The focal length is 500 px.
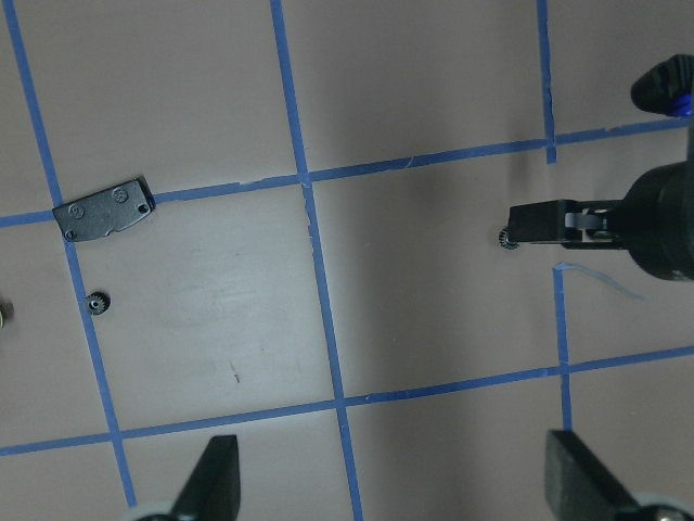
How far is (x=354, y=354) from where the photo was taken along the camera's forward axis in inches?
20.68

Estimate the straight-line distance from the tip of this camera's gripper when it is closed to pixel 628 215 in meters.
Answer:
0.225

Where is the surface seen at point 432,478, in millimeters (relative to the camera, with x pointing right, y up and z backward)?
(91, -238, -555)

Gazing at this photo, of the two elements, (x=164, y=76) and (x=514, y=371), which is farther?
(x=514, y=371)

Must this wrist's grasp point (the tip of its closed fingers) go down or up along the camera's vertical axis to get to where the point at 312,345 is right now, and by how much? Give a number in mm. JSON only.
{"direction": "down", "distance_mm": 29}

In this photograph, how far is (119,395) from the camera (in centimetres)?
52.7

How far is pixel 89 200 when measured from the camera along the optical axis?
18.91 inches

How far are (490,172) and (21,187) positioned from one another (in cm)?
45.6

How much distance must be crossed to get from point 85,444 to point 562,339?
51.9 cm

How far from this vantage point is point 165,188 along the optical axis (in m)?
0.488

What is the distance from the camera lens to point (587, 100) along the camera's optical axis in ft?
1.588

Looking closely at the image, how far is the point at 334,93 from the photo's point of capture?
1.562 feet

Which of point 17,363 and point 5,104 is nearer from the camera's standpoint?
point 5,104

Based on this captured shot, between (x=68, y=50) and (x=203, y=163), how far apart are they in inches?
6.15

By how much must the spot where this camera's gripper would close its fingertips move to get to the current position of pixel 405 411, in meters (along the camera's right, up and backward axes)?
(0.047, -0.103, -0.379)

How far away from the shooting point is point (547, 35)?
1.548 feet

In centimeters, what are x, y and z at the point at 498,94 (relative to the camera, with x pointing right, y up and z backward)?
(14.2, 16.0, -48.1)

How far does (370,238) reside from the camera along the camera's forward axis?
0.503 meters

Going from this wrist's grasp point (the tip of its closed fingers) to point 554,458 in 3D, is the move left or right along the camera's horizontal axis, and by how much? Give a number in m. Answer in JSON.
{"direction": "right", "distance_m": 0.044}

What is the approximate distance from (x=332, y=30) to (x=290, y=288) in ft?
0.815

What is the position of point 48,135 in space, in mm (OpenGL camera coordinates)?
(-286, 121, -476)

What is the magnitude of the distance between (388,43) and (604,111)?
219 mm

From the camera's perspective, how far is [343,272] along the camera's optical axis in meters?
0.509

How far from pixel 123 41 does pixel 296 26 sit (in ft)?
0.526

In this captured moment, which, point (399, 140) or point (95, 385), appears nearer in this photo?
point (399, 140)
